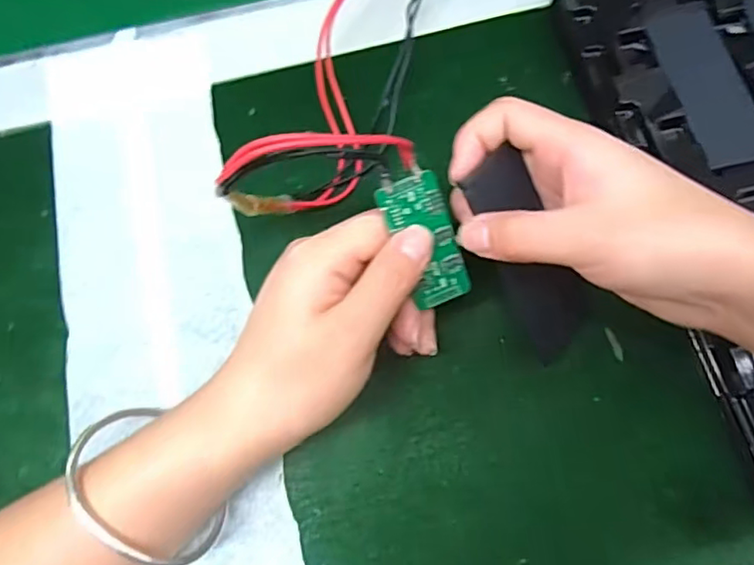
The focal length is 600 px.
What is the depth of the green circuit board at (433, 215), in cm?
24.4
